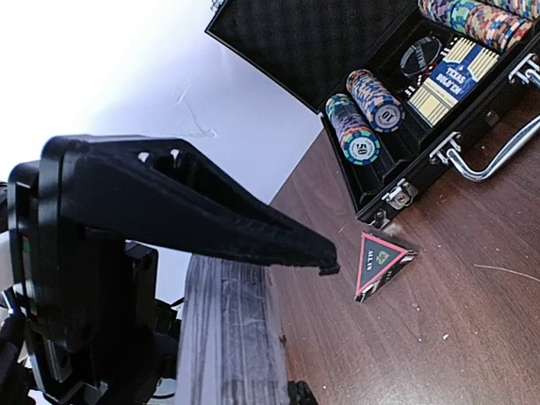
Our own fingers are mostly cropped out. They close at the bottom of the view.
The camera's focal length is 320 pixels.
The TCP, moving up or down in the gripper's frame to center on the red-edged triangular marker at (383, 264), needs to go 4.7 centimetres down.
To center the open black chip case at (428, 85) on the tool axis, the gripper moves 15.7 centimetres right and 10.6 centimetres up.
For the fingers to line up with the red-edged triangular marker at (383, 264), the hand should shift 10.1 centimetres right.
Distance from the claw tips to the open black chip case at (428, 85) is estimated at 29.5 centimetres.
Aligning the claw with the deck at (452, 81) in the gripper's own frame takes 16.7 centimetres right and 11.1 centimetres up.
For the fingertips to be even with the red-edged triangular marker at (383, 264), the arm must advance 16.0 centimetres.
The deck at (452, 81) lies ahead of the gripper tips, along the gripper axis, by 19.8 centimetres.
